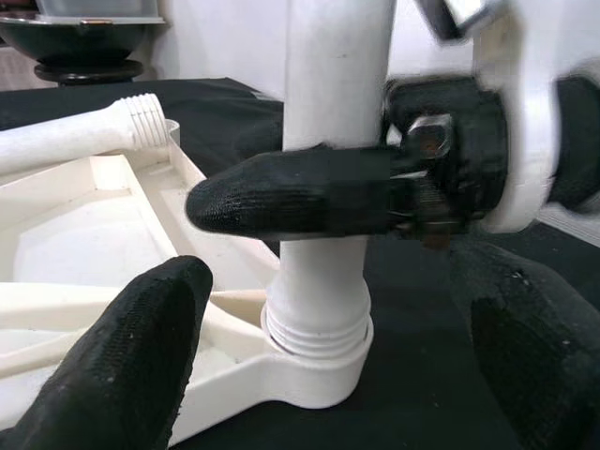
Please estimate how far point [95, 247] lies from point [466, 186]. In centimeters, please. Around 28.8 centimeters, point to point.
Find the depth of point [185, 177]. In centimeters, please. It's roughly 39.7 centimeters from the lens.
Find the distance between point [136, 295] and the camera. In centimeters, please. That's 7.3 centimeters.
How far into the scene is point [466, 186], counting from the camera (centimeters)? Depth: 11.2 centimeters.
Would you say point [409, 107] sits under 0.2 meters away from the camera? Yes
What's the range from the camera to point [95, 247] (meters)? 0.302 meters or so.
